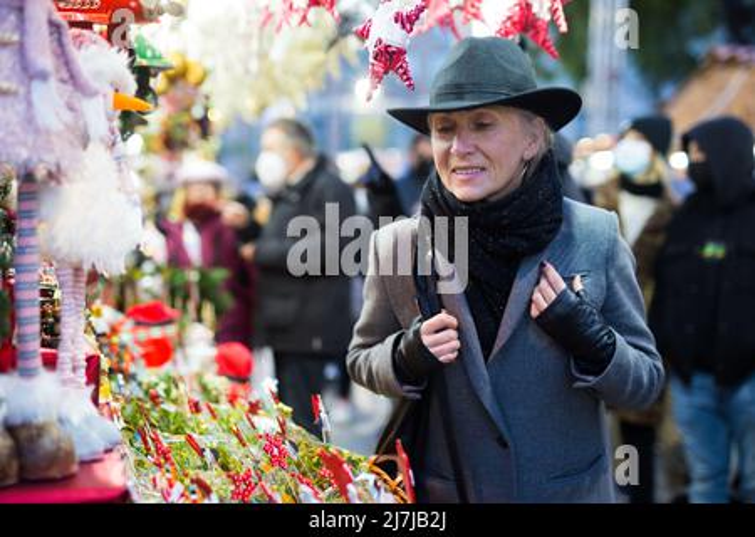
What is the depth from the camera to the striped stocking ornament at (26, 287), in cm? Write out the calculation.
Edge pixels: (26, 174), (28, 377)
True size parallel to the image plane ~ 34.5 cm
Size in the image = sqrt((28 - 26)**2 + (377 - 174)**2) = 203 px
Focal length ~ 1130 px
Depth = focal length * true size / size in the image = 1130 * 34.5 / 203 = 192.0 cm
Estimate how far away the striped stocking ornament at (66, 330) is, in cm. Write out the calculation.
Edge pixels: (65, 264), (65, 381)
True size parallel to the image plane ~ 21.9 cm
Size in the image = 381 - 264 = 117 px
Depth = focal length * true size / size in the image = 1130 * 21.9 / 117 = 211.5 cm
